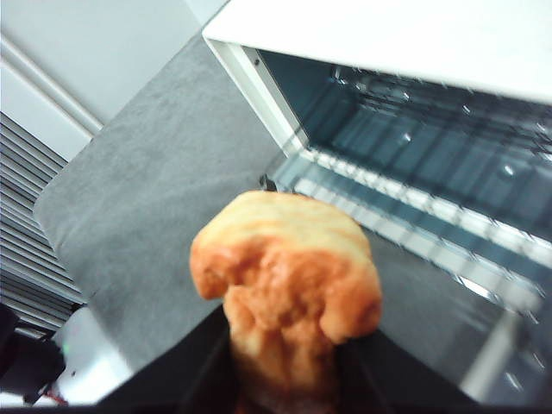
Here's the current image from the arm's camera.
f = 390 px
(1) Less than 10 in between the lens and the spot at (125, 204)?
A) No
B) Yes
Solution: A) No
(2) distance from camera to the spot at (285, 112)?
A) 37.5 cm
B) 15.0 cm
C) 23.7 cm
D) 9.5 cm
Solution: A) 37.5 cm
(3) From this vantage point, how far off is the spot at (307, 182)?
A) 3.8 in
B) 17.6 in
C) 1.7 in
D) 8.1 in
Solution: B) 17.6 in
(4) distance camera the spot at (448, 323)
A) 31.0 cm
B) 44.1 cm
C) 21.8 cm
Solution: A) 31.0 cm
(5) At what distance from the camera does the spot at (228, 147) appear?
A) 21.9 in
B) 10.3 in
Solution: A) 21.9 in
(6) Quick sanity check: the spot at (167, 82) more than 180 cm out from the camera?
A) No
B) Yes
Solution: A) No
